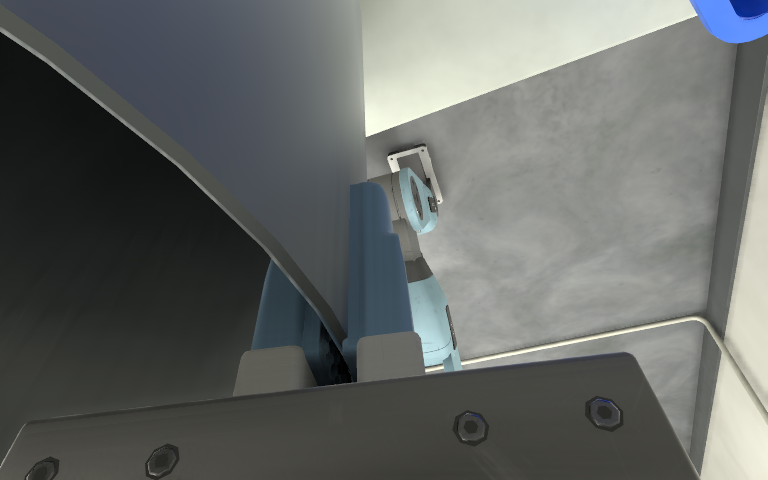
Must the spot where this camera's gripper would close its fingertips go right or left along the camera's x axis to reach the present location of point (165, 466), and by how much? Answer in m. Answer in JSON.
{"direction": "left", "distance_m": 0.020}

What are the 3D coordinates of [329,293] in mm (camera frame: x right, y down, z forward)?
(-10, 9, 77)

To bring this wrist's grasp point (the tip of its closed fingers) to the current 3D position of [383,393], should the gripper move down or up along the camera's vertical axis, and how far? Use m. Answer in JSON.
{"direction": "down", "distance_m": 0.024}

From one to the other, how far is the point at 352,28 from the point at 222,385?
19.4 cm

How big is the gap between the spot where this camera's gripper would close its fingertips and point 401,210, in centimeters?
71.7

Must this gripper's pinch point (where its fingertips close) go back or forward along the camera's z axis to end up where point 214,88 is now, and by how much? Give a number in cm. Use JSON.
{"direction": "back", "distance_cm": 6.3}

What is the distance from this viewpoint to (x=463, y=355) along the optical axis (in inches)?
82.90

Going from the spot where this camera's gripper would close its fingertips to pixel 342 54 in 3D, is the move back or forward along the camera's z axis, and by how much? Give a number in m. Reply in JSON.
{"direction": "forward", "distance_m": 0.032}

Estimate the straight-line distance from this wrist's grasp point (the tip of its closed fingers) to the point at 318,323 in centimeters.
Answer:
4.9

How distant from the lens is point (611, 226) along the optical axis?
1.534 m

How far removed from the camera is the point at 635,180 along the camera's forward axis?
1.401 metres

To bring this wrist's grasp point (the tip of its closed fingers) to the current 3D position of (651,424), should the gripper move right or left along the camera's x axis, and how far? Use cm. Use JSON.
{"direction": "right", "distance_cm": 4.5}

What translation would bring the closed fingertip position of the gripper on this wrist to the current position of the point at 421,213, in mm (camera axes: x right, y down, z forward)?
(87, -53, 776)

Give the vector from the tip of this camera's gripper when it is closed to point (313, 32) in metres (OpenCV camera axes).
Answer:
(-0.011, -0.061, 0.002)

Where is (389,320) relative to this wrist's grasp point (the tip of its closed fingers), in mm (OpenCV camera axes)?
(11, 16, -49)

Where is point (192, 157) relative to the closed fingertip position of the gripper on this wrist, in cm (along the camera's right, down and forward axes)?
(-1.4, -0.9, -7.5)

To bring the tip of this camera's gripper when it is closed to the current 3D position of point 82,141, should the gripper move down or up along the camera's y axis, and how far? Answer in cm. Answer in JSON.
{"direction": "up", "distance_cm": 6.9}

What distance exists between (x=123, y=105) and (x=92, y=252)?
11.09 inches

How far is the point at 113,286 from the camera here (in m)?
0.277
